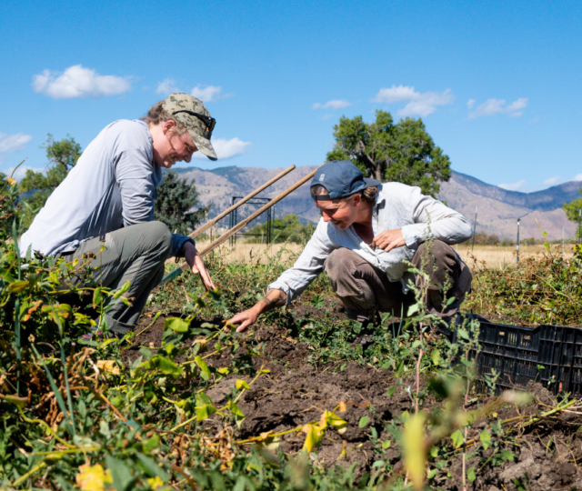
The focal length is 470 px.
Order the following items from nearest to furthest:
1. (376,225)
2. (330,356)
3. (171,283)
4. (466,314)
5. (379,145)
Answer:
(466,314)
(330,356)
(376,225)
(171,283)
(379,145)

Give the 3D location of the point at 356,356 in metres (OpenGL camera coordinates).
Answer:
(0.35, -0.59, -2.48)

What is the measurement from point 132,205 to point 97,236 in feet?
0.89

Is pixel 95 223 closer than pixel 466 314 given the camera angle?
No

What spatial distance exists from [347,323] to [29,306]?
212cm

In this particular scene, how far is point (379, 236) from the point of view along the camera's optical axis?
274cm

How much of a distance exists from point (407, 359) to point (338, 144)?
158 feet

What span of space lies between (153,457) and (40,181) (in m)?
43.3

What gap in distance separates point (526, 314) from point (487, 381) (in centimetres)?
239

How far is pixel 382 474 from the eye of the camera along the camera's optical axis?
1.36 m

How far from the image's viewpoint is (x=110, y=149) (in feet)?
8.73

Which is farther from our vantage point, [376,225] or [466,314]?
[376,225]

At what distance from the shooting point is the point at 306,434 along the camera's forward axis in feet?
4.81

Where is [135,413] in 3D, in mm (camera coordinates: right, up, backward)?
(-421, -456, -1276)

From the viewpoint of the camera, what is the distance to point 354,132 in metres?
48.2

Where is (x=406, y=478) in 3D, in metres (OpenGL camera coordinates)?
(0.31, -0.62, -1.25)

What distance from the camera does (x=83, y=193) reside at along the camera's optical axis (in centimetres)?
260

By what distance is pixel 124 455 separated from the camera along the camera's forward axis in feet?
2.64

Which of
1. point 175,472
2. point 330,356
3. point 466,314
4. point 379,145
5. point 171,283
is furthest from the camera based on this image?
point 379,145

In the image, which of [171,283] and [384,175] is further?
[384,175]

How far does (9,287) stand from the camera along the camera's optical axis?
1.04m

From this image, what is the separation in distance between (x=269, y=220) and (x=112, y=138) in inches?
373

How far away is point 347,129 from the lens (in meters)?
48.0
